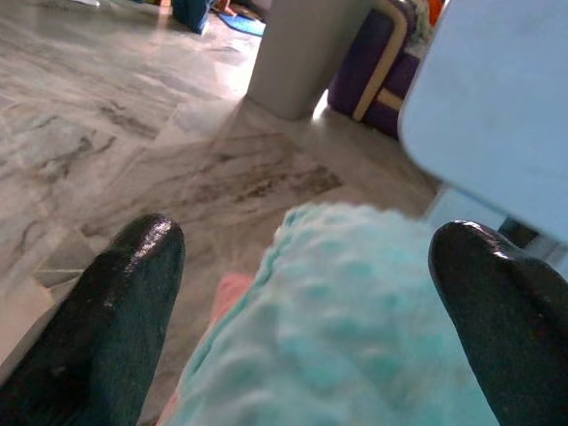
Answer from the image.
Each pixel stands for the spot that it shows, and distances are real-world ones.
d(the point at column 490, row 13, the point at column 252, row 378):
9.9 in
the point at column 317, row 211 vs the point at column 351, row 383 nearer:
The point at column 351, row 383
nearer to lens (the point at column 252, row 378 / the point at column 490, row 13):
The point at column 252, row 378
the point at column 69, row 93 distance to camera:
41.3 in
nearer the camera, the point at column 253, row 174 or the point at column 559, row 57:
The point at column 559, row 57
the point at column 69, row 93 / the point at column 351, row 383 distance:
46.2 in
